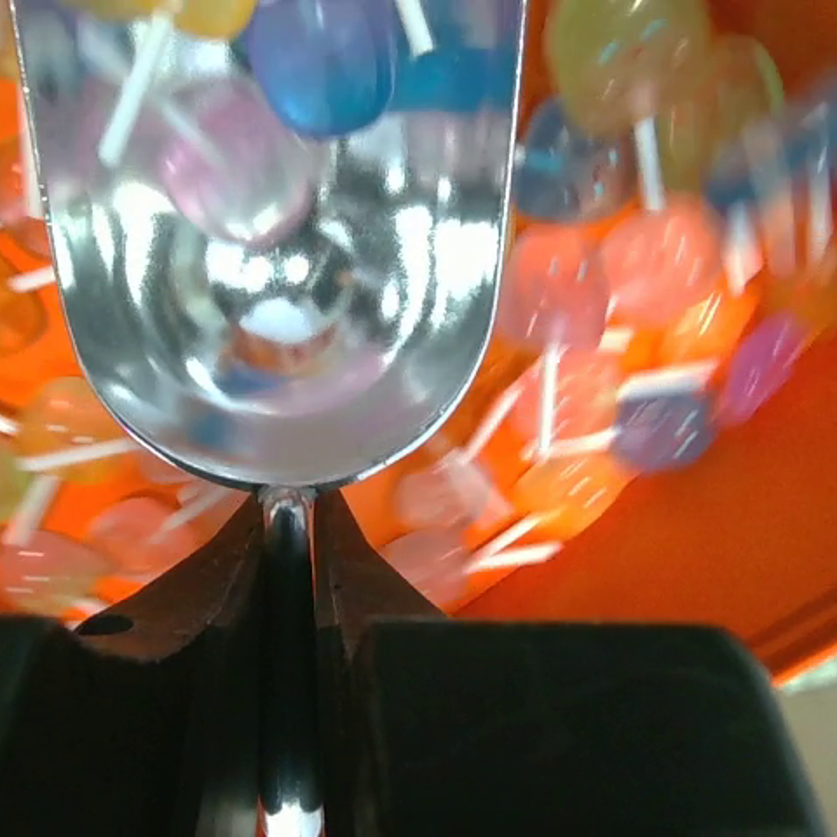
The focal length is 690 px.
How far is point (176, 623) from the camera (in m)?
0.07
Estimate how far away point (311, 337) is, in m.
0.12
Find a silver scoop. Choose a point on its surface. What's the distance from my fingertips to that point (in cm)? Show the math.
Where the fingertips would meet: pixel (297, 500), depth ≈ 14.9 cm
Silver scoop: pixel (283, 370), depth ≈ 11.9 cm
Ahead = object depth - fingertip depth = 11.9 - 14.9 = -3.0 cm
Right of the fingertips ≈ -0.1 cm
Down from the fingertips ≈ -2.6 cm
Total distance = √(ahead² + right² + down²) = √((-3.0)² + (-0.1)² + (-2.6)²) = 4.0 cm
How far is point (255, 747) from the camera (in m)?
0.08
